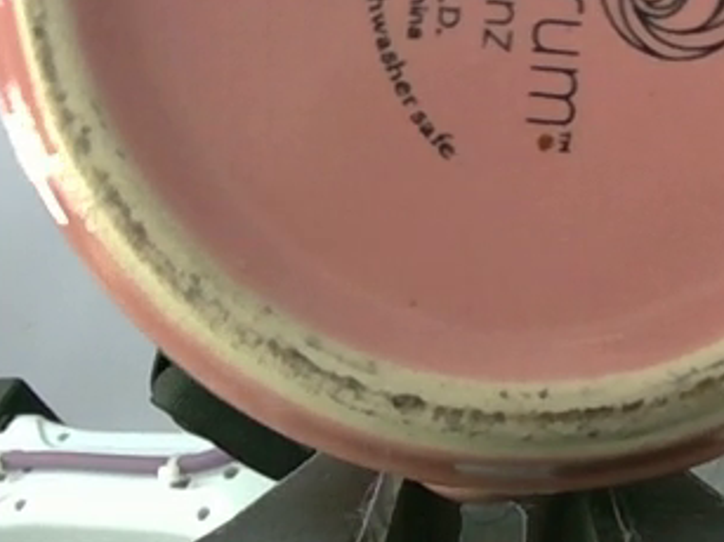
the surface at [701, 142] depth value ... 73 millimetres
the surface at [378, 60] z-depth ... 75 millimetres
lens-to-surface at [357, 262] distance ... 76 millimetres
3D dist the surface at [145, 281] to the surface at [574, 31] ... 36 millimetres
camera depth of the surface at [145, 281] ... 76 millimetres
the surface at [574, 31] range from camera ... 73 millimetres
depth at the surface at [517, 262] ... 75 millimetres
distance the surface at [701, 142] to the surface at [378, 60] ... 25 millimetres
